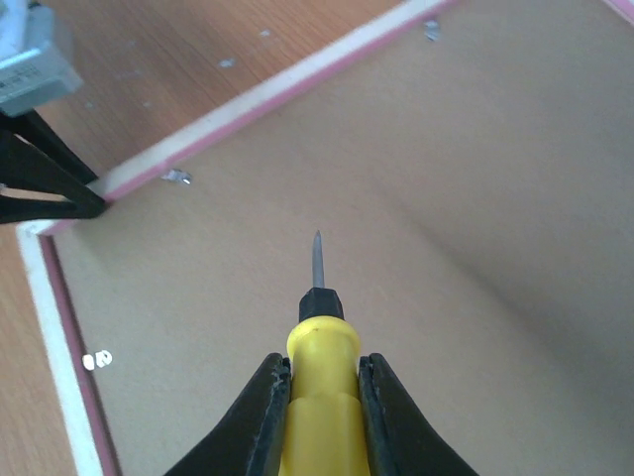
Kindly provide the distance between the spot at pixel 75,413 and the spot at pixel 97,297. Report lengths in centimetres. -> 7.2 centimetres.
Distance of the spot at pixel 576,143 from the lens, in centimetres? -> 23.6 centimetres.
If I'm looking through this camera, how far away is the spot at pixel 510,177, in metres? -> 0.237 metres.
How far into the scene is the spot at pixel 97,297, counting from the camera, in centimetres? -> 26.2 centimetres.
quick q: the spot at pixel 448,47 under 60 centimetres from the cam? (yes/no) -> Yes.
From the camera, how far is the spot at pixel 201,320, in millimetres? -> 245 millimetres.
